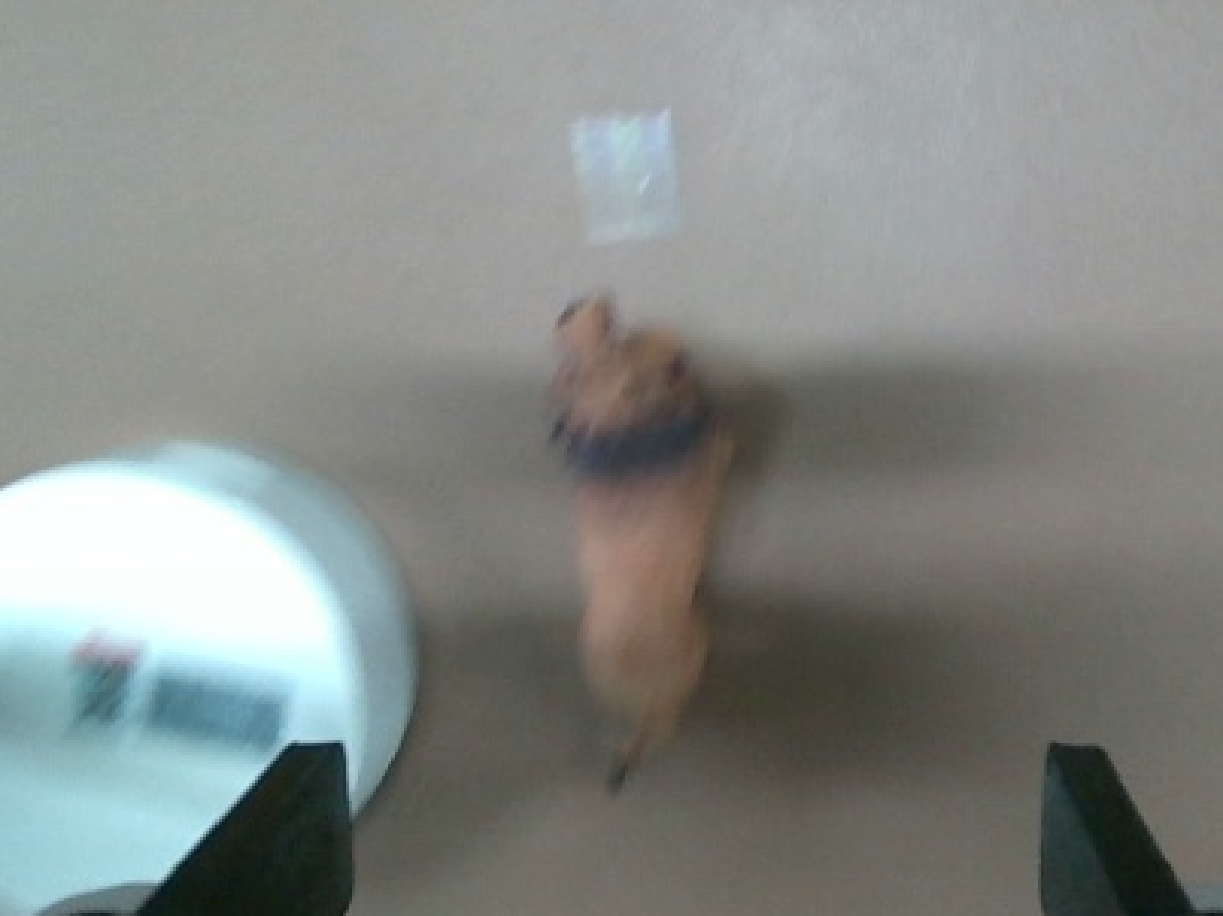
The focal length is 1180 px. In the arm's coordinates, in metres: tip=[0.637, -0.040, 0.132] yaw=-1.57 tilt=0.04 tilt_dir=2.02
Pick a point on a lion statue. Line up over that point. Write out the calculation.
Lion statue: pixel (635, 514)
Going straight down, the gripper lands at: (754, 516)
Error right in the picture ≈ -0.021 m
Error up in the picture ≈ 0.016 m
Picture right, in the arm's axes = (cos(yaw), sin(yaw)) = (cos(-1.57), sin(-1.57)) = (0.001, -1.000)
Picture up, in the arm's axes = (-sin(yaw), cos(yaw)) = (1.000, 0.001)
Move = error right × picture right + error up × picture up = -0.021 × (0.001, -1.000) + 0.016 × (1.000, 0.001) = (0.016, 0.021) m
Goal = tip + move = (0.637, -0.040) + (0.016, 0.021) = (0.653, -0.019) m
Length of the move = √(0.016² + 0.021²) = 0.026 m
Lined up before moving (within 0.02 m)? 0.026 ≥ 0.02, so no
